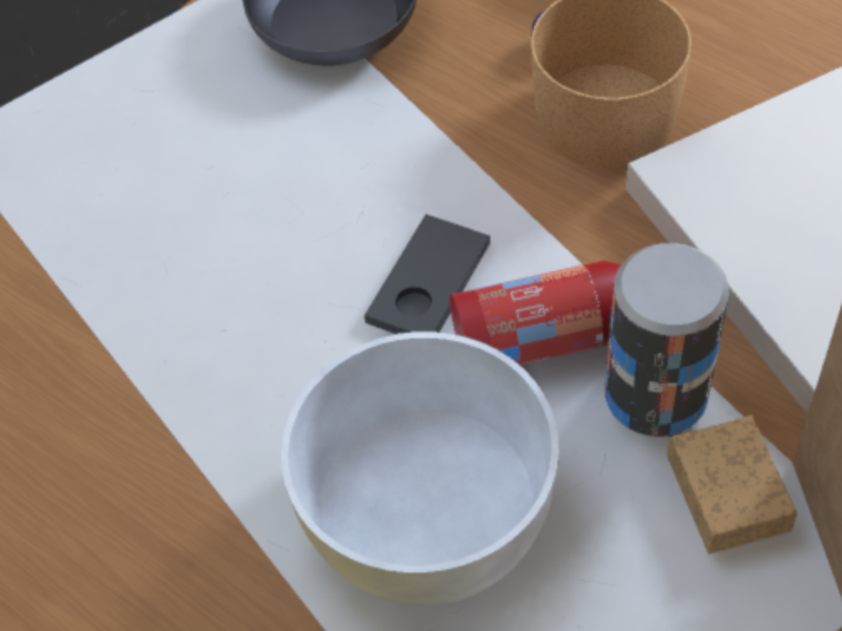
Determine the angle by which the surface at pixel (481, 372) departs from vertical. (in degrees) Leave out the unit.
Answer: 5
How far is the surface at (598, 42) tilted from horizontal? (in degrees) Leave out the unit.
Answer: 85
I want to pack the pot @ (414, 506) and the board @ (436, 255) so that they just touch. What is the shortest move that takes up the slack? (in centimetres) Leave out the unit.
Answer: 4.3
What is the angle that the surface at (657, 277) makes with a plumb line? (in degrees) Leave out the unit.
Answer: 90
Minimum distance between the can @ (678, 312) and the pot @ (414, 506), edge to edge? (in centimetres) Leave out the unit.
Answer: 5.2
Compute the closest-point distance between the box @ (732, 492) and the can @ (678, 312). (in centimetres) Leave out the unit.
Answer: 1.1
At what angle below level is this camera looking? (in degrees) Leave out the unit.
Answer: 54
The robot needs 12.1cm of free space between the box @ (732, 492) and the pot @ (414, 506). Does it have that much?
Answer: No
